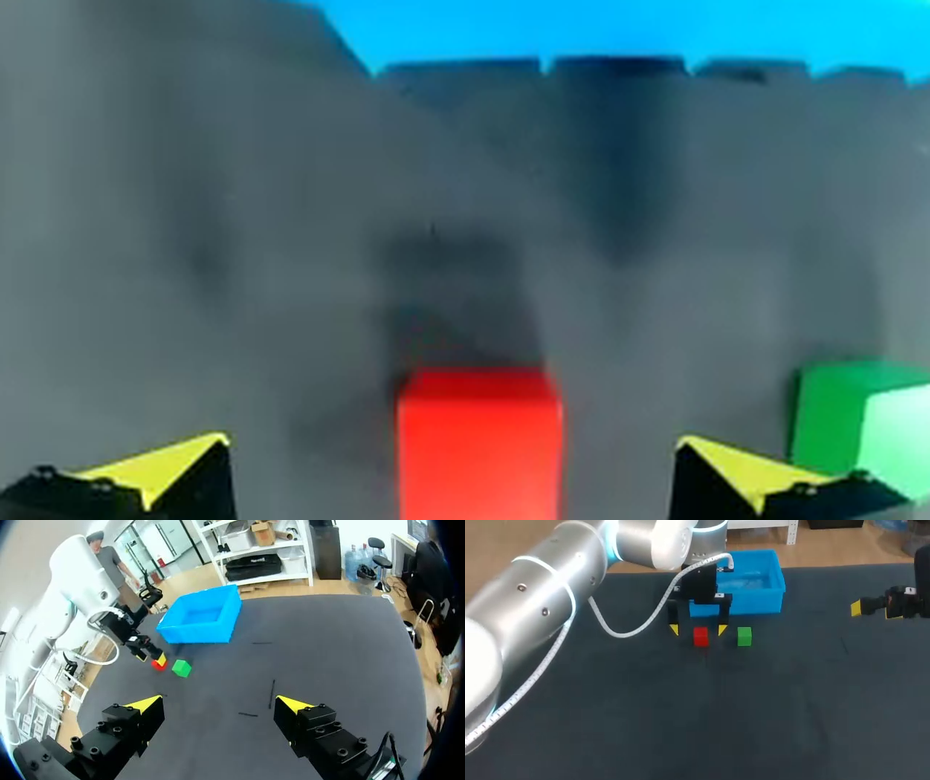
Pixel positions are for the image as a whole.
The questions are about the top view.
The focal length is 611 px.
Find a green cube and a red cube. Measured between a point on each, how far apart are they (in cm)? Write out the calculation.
Green cube: pixel (873, 420), depth ≈ 10.0 cm
Red cube: pixel (479, 452), depth ≈ 10.4 cm
Offset across the image ≈ 8.3 cm
Depth offset = 10.4 - 10.0 = 0.4 cm
Total distance = sqrt(offset across the image^2 + depth offset^2) = sqrt(8.3^2 + 0.4^2) = 8.3 cm
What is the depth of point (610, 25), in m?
0.100
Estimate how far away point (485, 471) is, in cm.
10.4
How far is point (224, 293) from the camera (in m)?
0.135
